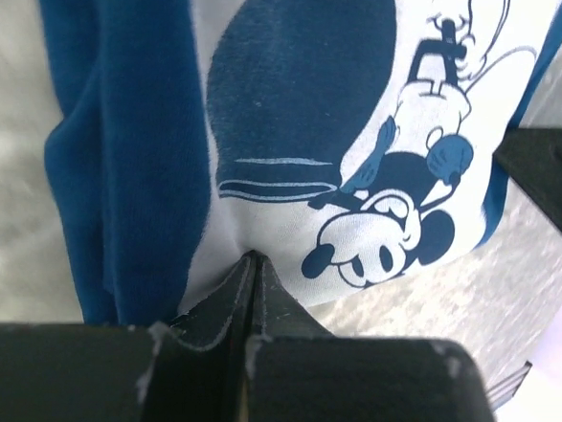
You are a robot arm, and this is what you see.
what depth is the surface at (x=476, y=243) at
(1) 13.5cm (2) 9.2cm (3) 19.7cm (4) 28.8cm
Answer:
3
Tell me the distance between the surface at (x=294, y=416) and the surface at (x=240, y=25).
(1) 2.7cm (2) 10.2cm (3) 5.2cm (4) 20.0cm
Answer:
2
How do the surface at (x=0, y=227) and the surface at (x=294, y=416) compare, which is closer to the camera?
(1) the surface at (x=294, y=416) (2) the surface at (x=0, y=227)
Answer:
1
Any idea how far the surface at (x=476, y=243) is from the surface at (x=46, y=298)?
(1) 19.5cm (2) 37.7cm
Answer:
1
